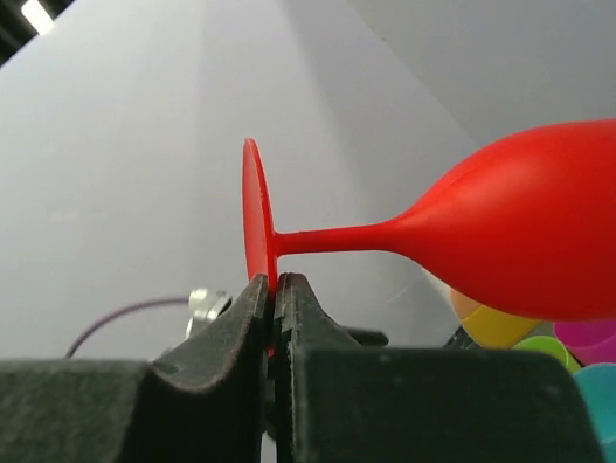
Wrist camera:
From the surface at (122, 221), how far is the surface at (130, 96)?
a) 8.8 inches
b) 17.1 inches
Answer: a) 8.8 inches
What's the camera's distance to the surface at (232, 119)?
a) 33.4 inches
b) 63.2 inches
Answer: a) 33.4 inches
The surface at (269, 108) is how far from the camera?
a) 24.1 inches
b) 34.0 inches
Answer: b) 34.0 inches
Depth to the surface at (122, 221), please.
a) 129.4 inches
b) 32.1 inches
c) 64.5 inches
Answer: b) 32.1 inches
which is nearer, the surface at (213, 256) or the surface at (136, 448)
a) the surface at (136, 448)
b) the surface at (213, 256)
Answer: a) the surface at (136, 448)
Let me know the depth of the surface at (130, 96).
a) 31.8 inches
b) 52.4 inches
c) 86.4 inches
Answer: a) 31.8 inches
